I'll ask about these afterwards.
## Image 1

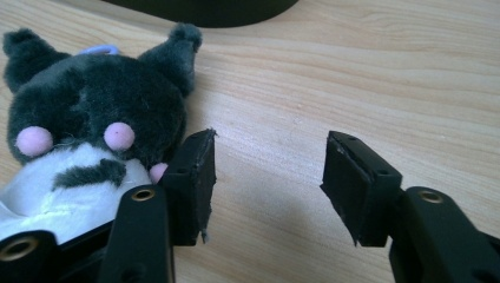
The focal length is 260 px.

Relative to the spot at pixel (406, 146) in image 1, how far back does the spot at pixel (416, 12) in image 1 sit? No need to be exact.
5 cm
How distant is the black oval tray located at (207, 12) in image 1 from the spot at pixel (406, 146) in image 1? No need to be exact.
15 cm
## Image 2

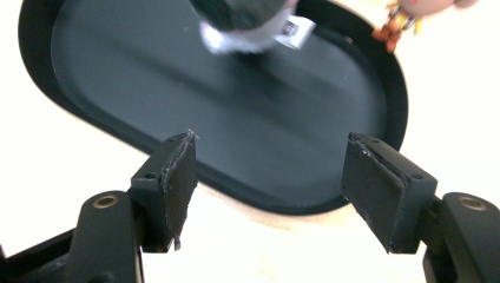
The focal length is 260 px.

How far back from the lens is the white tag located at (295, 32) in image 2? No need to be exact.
21 cm
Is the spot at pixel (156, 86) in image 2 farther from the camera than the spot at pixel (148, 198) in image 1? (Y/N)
Y
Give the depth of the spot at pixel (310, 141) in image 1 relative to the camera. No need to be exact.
14 cm
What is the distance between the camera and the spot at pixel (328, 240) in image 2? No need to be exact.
19 cm
